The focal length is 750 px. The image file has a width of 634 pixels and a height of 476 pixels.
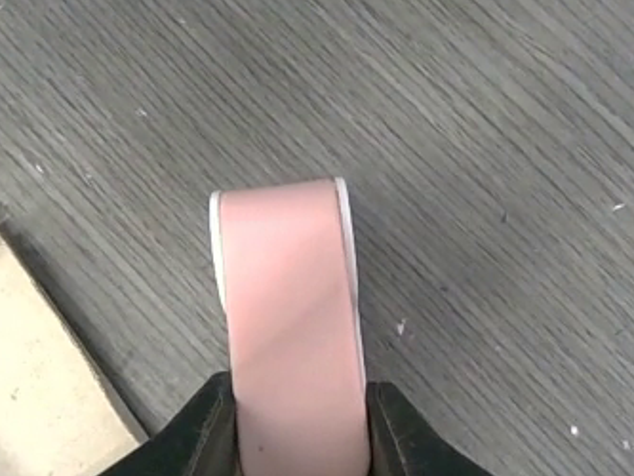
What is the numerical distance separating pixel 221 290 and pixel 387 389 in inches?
1.38

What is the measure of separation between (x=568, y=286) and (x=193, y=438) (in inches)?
3.87

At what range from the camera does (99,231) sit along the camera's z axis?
6.77 inches

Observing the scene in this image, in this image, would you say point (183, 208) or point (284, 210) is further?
point (183, 208)

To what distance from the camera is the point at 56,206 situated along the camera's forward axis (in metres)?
0.173

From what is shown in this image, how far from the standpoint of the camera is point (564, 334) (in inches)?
6.54

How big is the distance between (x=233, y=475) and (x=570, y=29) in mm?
126

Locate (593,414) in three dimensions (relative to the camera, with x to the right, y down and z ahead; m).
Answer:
(0.061, 0.039, 0.163)

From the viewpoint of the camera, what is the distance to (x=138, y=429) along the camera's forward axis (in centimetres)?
16.0

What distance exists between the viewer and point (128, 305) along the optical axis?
0.556 feet

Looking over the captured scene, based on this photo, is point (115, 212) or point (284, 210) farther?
point (115, 212)

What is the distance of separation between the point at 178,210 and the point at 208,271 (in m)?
0.016

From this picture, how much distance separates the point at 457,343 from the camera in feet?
0.546

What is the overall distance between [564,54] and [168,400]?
0.120 meters

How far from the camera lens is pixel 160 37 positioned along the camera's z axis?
7.02 inches

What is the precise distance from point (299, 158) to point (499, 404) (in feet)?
0.234

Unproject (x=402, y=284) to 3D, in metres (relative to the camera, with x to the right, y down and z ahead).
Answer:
(0.019, 0.011, 0.169)

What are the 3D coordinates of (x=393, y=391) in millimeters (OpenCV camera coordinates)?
(14, 28, 134)

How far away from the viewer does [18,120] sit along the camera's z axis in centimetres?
17.6

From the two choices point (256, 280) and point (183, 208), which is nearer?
point (256, 280)

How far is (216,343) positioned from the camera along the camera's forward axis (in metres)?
0.168
